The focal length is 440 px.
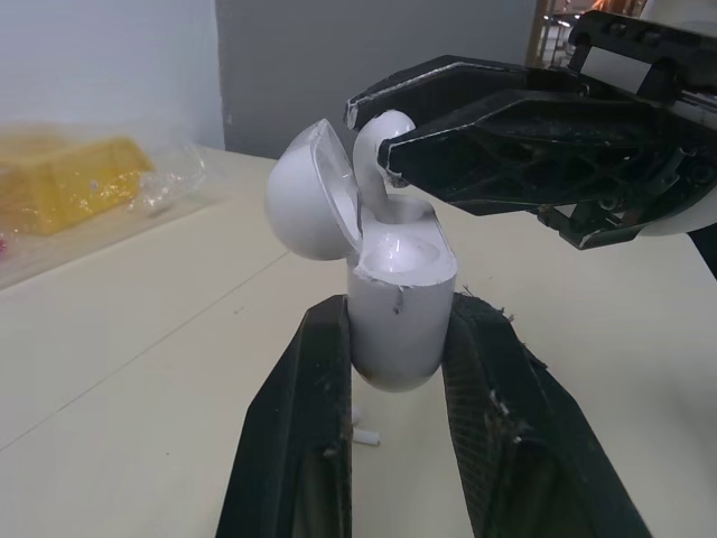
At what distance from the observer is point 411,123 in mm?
91

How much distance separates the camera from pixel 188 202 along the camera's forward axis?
525mm

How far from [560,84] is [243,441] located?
0.397ft

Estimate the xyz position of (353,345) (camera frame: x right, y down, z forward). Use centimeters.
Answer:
(-0.1, 1.5, 8.6)

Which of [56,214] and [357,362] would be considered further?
[56,214]

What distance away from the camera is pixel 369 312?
0.08 metres

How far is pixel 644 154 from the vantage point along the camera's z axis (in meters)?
0.10

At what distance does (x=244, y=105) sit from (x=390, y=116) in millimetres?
783

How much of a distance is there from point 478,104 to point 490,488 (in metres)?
0.07

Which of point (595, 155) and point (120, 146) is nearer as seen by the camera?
point (595, 155)

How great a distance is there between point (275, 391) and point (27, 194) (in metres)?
0.45

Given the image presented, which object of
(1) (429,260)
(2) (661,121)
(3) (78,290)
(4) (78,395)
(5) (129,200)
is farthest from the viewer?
(5) (129,200)

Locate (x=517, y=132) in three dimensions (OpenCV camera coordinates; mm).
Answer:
(31, -27, 86)

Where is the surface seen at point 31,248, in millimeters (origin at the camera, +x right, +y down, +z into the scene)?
(-304, -19, 404)

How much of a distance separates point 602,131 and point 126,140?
51.6 centimetres

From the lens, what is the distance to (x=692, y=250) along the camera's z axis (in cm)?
45.8

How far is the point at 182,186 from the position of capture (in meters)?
0.49

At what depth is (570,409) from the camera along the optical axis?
6.3 cm

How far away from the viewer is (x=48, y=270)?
14.81 inches

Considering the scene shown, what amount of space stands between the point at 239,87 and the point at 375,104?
0.78 m

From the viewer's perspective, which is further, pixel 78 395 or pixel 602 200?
pixel 78 395

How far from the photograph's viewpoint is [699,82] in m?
0.10

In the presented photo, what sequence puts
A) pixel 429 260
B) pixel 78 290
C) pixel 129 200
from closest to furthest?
pixel 429 260 → pixel 78 290 → pixel 129 200
